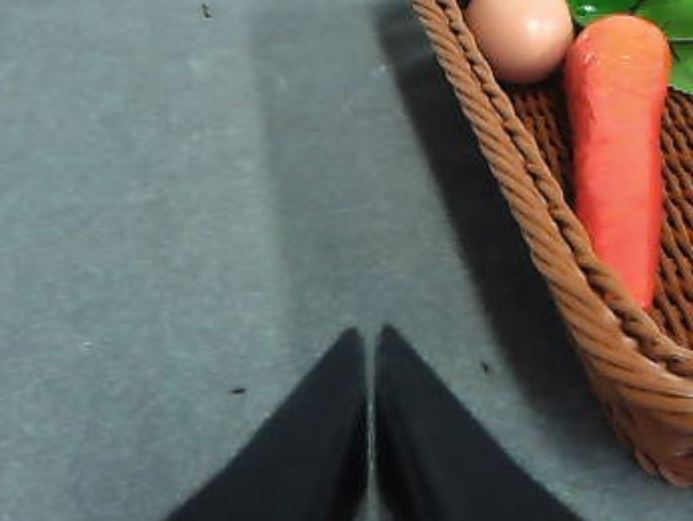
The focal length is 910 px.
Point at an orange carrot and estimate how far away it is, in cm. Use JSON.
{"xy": [617, 61], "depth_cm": 33.0}
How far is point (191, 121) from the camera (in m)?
0.38
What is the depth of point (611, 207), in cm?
28.0
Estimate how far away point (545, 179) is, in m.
0.25
